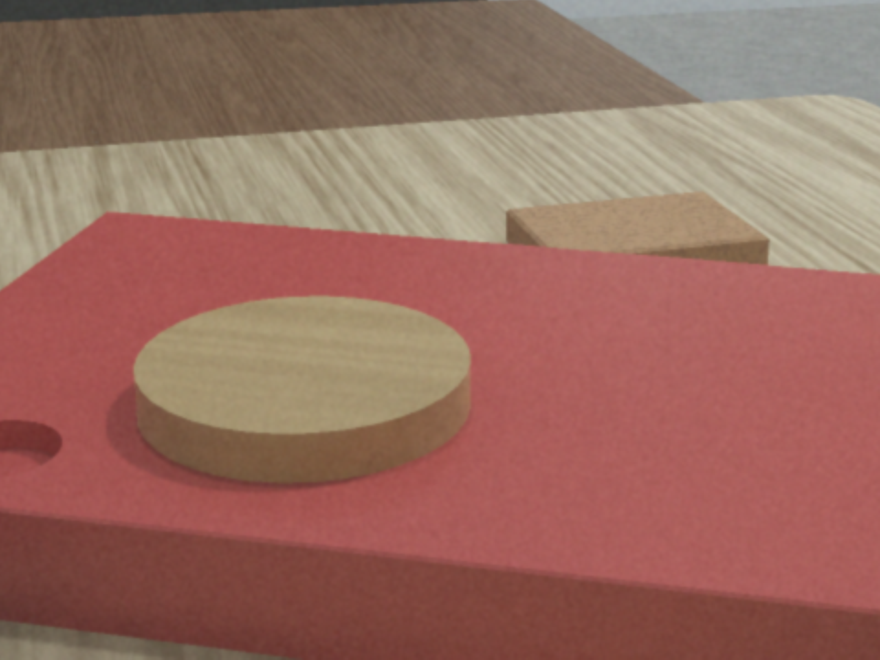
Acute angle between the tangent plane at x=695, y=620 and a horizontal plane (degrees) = 90
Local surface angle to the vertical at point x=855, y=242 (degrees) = 90
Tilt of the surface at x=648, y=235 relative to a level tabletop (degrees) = 0
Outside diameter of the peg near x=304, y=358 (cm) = 5.5
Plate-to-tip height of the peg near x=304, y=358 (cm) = 0.8
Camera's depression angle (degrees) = 23
